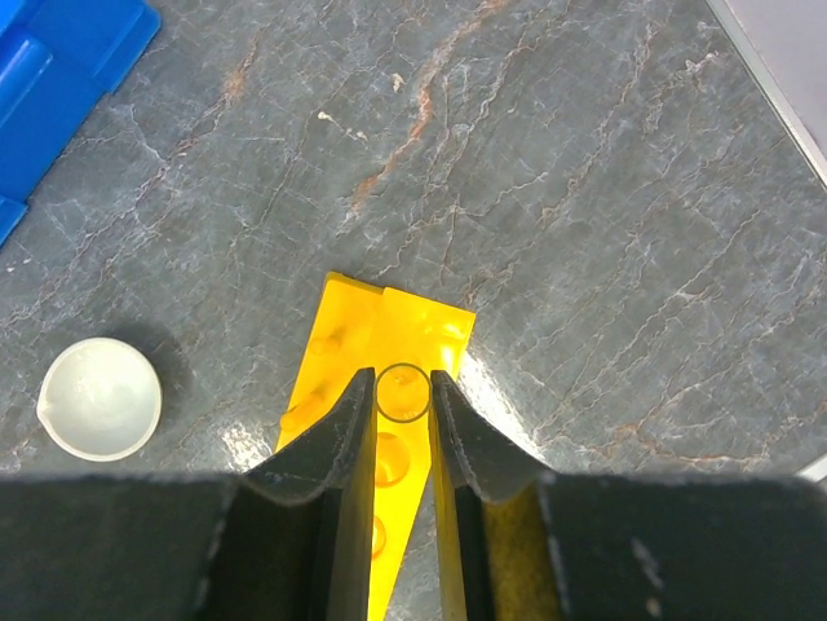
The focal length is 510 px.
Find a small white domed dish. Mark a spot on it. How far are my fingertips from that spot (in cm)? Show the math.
Where the fingertips would meet: at (404, 382), depth ≈ 14.9 cm
Small white domed dish: at (98, 404), depth ≈ 27.5 cm
Ahead = object depth - fingertip depth = 27.5 - 14.9 = 12.6 cm
Right of the fingertips ≈ -17.0 cm
Down from the fingertips ≈ 3.0 cm
Straight-line distance = √(ahead² + right² + down²) = √(12.6² + (-17.0)² + 3.0²) = 21.4 cm
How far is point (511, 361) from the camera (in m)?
0.292
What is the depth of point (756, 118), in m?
0.300
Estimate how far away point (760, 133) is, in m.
0.299
